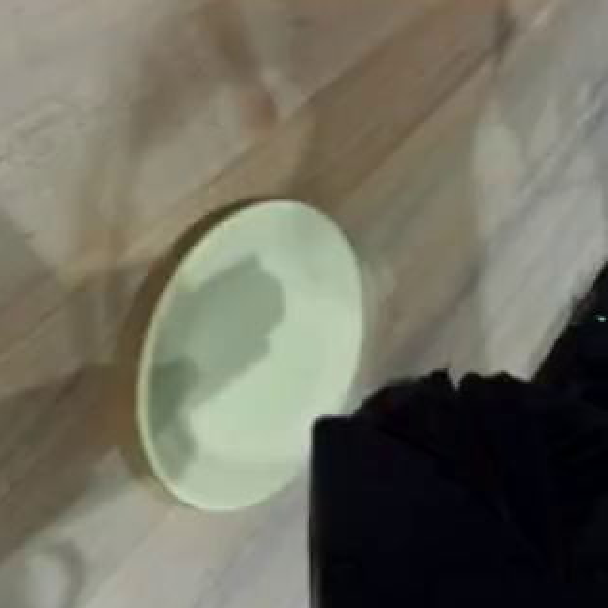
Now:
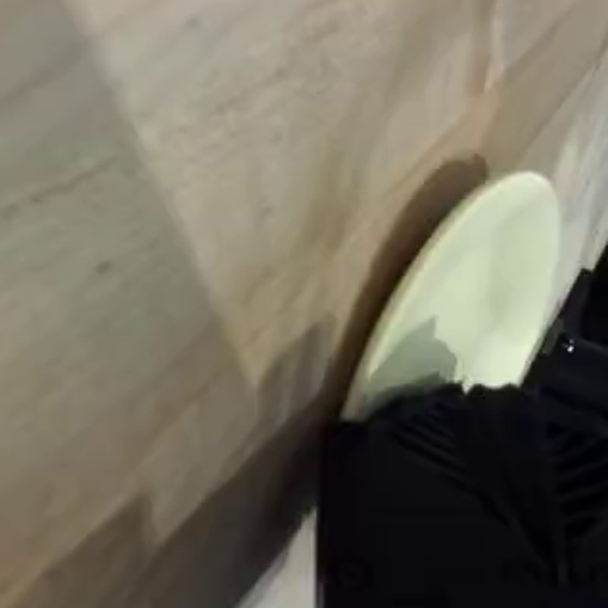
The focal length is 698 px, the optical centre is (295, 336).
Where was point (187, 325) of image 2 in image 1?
out of view
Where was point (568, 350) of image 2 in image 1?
[600, 320]
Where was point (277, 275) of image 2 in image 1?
[55, 274]
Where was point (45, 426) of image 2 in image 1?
out of view
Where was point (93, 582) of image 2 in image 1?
out of view
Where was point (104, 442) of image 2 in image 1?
out of view
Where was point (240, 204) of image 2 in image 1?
out of view
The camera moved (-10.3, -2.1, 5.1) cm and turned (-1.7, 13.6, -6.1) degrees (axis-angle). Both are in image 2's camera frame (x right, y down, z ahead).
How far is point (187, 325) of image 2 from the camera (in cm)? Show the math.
Match in image 1: out of view, so can't triangulate
Depth by eye ≈ 10.0 cm
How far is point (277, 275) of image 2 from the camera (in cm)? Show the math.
Match in image 1: (55, 274)
Lens distortion: small
With the camera's turn undone = (55, 274) rotated by (1.7, -13.6, 6.1) degrees = (-141, 206)
Disparity in x = -141 − 277 = -418 px
Pixels from centre = -141 − 295 = -436 px
Depth = (focal length × move right − pixels from centre × move ahead) ÷ disparity = (698 × (-10.3) − (-436) × 5.1) ÷ (-418) = (-7189.4 − (-2223.6)) ÷ (-418) = -4965.8 ÷ (-418) = 11.9 cm
